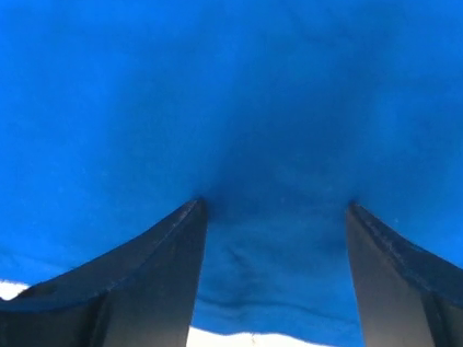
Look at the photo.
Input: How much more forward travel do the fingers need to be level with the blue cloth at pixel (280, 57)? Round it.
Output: 2 centimeters
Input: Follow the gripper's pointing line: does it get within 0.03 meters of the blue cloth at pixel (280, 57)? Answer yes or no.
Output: no
